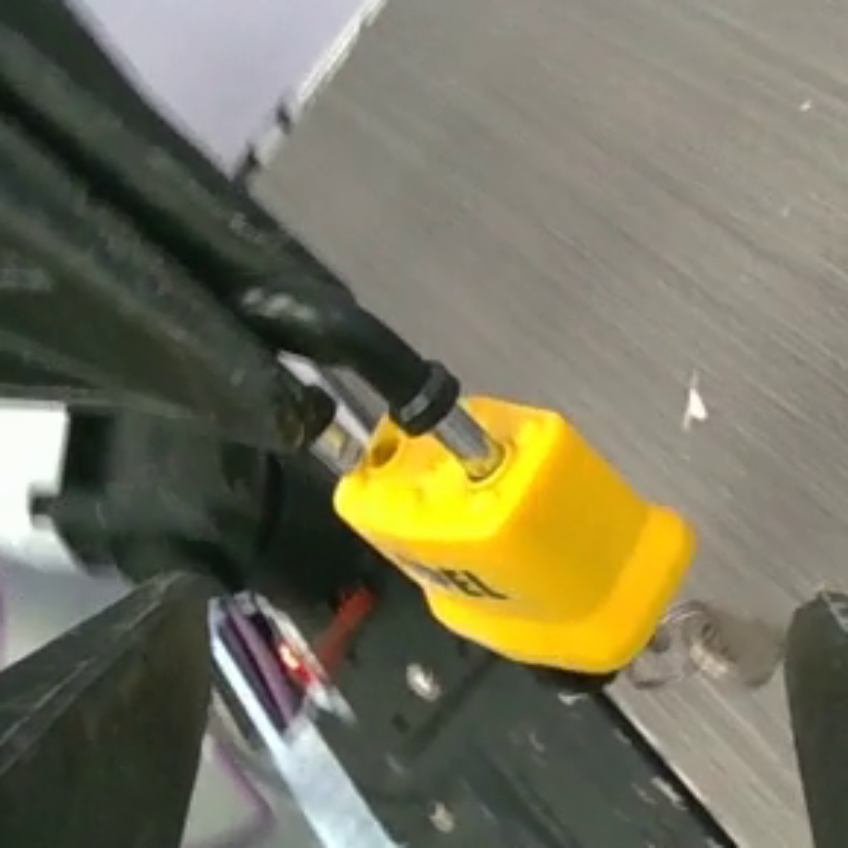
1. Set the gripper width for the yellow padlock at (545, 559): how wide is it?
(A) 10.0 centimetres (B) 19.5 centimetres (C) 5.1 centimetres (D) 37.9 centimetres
C
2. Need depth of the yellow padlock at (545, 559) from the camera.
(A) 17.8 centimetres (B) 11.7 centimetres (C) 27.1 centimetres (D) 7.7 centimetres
A
